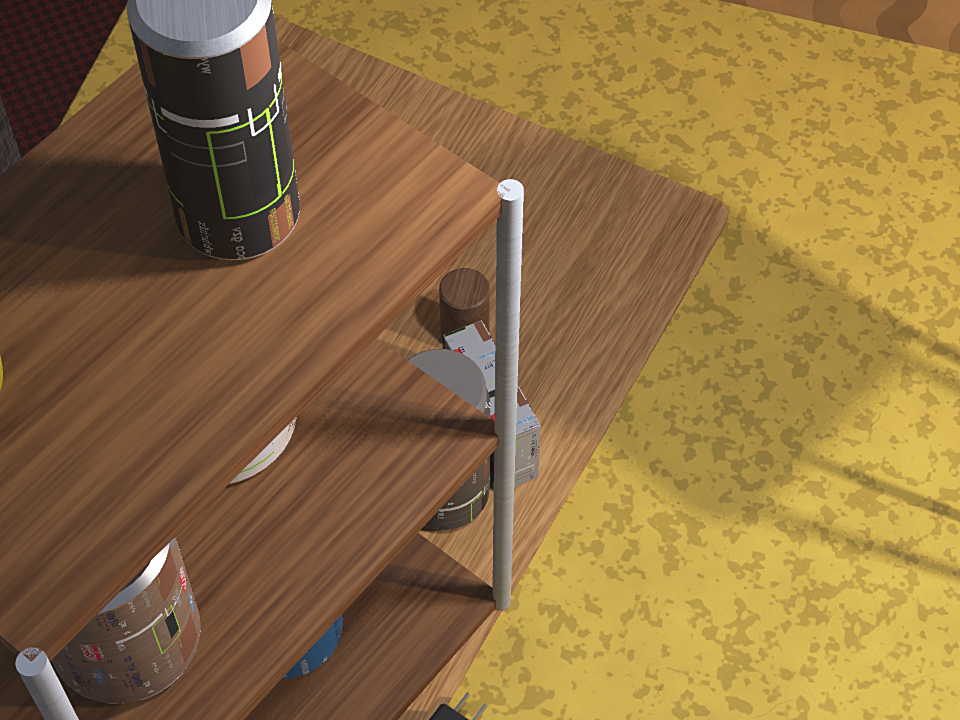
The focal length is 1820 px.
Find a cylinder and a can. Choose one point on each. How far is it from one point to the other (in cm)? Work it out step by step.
Cylinder: at (463, 299), depth ≈ 119.9 cm
Can: at (219, 121), depth ≈ 68.9 cm
Gap across the image ≈ 10.1 cm
Depth gap = 119.9 - 68.9 = 51.0 cm
Total distance = sqrt(gap across the image^2 + depth gap^2) = sqrt(10.1^2 + 51.0^2) = 52.0 cm
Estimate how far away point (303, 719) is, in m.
1.09
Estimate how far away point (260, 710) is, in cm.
109.6
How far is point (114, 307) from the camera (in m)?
0.76
